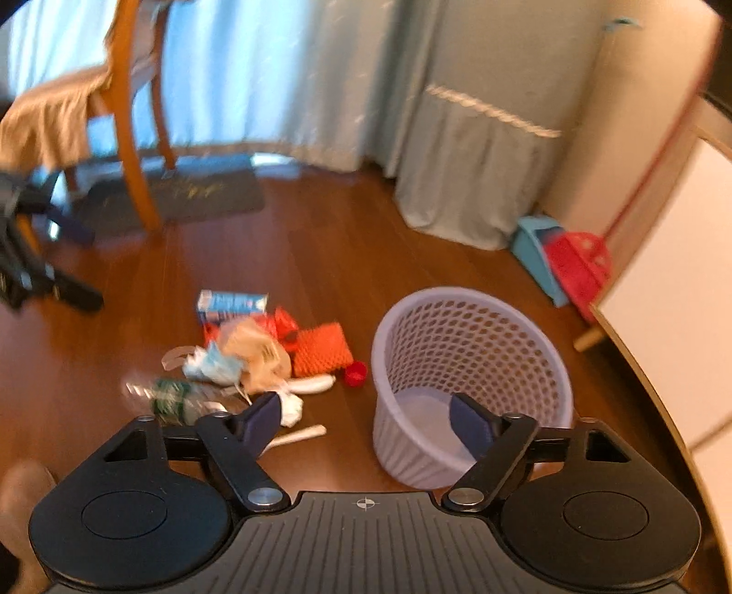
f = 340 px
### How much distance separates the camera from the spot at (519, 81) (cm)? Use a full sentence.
The spot at (519, 81) appears at a camera distance of 58.8 centimeters.

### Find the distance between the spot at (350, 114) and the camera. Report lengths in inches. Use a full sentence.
The z-distance from the camera to the spot at (350, 114) is 34.9 inches.

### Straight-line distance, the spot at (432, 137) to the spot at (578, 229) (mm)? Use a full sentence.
Between the spot at (432, 137) and the spot at (578, 229), the distance is 536 millimeters.

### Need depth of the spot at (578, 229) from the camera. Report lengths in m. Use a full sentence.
From the lens, the spot at (578, 229) is about 0.881 meters away.

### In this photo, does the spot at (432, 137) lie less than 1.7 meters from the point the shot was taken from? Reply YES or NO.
YES

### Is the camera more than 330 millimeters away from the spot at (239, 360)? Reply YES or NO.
YES

